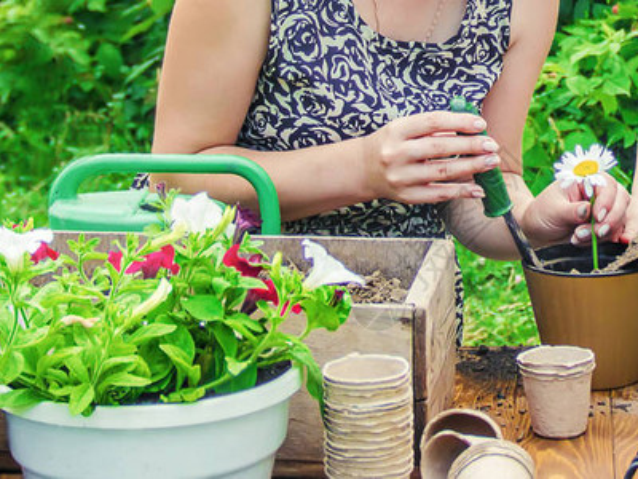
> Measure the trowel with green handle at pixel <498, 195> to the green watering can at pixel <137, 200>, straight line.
0.4 m
